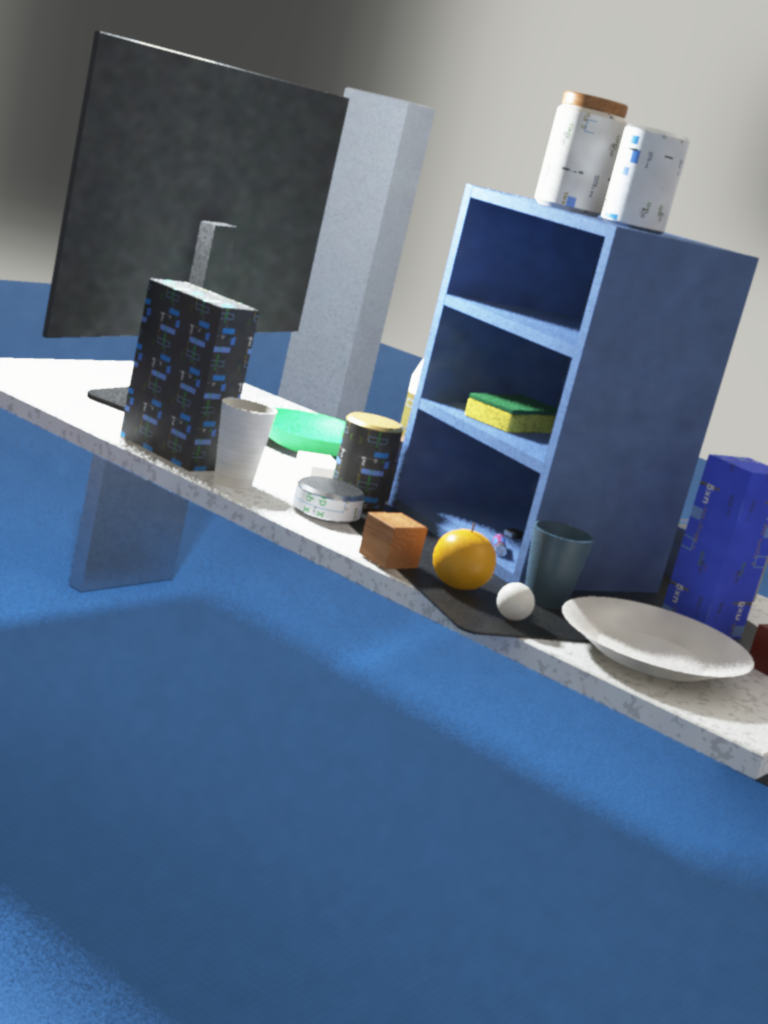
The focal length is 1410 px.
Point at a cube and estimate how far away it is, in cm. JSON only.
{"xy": [392, 540], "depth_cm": 156.3}
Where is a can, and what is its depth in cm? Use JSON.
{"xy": [368, 456], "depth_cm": 176.4}
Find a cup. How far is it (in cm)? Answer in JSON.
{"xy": [242, 441], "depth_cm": 173.0}
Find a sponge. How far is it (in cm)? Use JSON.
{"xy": [512, 413], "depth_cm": 170.1}
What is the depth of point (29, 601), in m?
2.900
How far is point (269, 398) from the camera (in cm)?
232.9
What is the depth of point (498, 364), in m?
1.844
